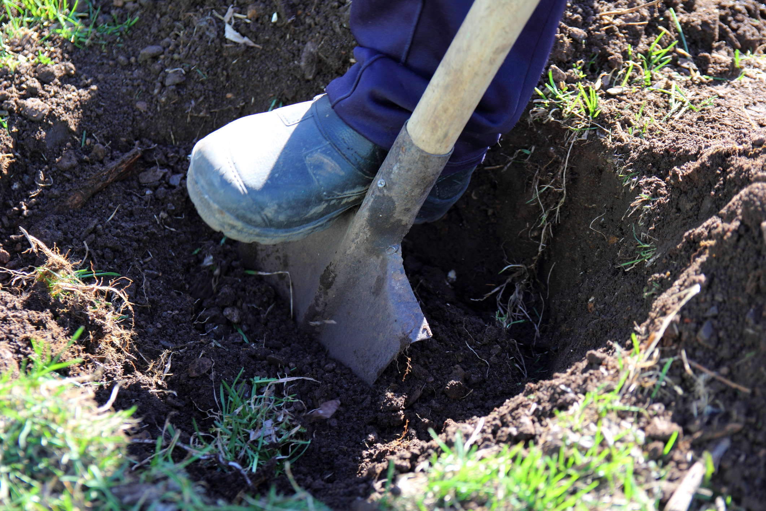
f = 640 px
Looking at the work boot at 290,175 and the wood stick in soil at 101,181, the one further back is the wood stick in soil.
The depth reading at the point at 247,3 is 0.711m.
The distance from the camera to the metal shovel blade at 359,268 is 0.586m.
